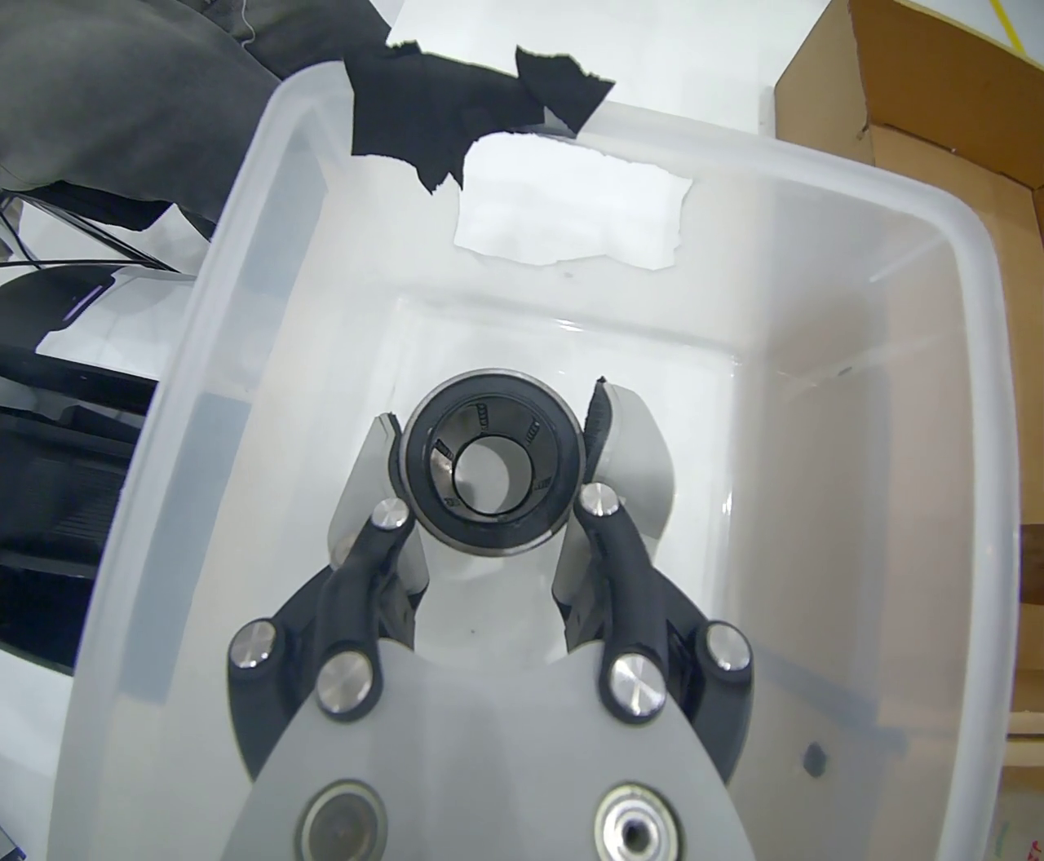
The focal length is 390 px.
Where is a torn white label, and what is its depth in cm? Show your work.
Position in the image: (538, 198)
Opposite edges: (464, 186), (679, 228)
Size in the image = √((679 - 464)² + (228 - 186)²) = 219 px
Actual size ≈ 7.1 cm
Distance = focal length × actual size / size in the image = 390 × 7.1 / 219 = 12.6 cm
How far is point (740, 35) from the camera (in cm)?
23.5
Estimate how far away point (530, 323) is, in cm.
18.9
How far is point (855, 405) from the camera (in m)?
0.12
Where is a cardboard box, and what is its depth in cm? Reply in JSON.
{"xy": [886, 85], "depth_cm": 19.6}
